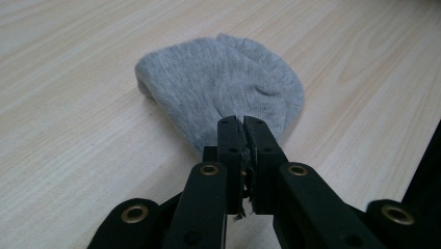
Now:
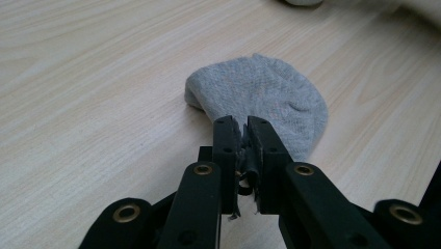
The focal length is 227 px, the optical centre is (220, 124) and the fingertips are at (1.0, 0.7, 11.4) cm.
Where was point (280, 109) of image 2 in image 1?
[246, 94]
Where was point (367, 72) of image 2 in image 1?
[350, 46]
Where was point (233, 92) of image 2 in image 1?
[189, 79]
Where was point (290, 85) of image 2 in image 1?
[258, 66]
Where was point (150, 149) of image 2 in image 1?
[102, 150]
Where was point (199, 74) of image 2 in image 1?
[146, 60]
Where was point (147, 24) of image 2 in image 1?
[102, 9]
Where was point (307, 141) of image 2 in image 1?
[276, 129]
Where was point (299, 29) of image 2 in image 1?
[274, 4]
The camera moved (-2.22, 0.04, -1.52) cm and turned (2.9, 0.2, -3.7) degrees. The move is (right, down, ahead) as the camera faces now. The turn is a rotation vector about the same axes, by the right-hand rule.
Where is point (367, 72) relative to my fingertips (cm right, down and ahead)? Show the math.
In image 1: (350, 46)
Lens distortion: small
With the camera's turn undone = (350, 46) rotated by (-2.9, -0.2, 3.7) degrees = (351, 67)
Shift in x = 351 - 367 = -16 px
Pixels from centre = 351 - 220 = 131 px
Depth = (focal length · move right - pixels from centre · move ahead) / shift = (227 · (-2.22) - 131 · (-1.52)) / (-16) = (-503.94 - (-199.12)) / (-16) = -304.82 / (-16) = 19.1 cm
Right of the camera ≈ 12.5 cm
Down from the camera ≈ -4.5 cm
From the fingertips = (right, down, depth) - fingertips = (12.5, -4.5, 19.1) - (1.0, 0.7, 11.4) = (11.5, -5.2, 7.7) cm
Between the fingers? no
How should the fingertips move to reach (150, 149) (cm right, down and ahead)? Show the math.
In image 1: (102, 150)
Lens distortion: small
With the camera's turn undone = (102, 150) rotated by (-2.9, -0.2, 3.7) degrees = (98, 154)
Shift in x = 98 - 150 = -52 px
Pixels from centre = 98 - 220 = -122 px
Depth = (focal length · move right - pixels from centre · move ahead) / shift = (227 · (-2.22) - (-122) · (-1.52)) / (-52) = (-503.94 - 185.44) / (-52) = -689.38 / (-52) = 13.3 cm
Right of the camera = (x - centre x) · depth / focal length = (150 - 220) · 13.3 / 227 = -4.1 cm
Down from the camera = (y - centre y) · depth / focal length = (149 - 124) · 13.3 / 227 = 1.5 cm
From the fingertips = (right, down, depth) - fingertips = (-4.1, 1.5, 13.3) - (1.0, 0.7, 11.4) = (-5.1, 0.8, 1.9) cm
Between the fingers? no
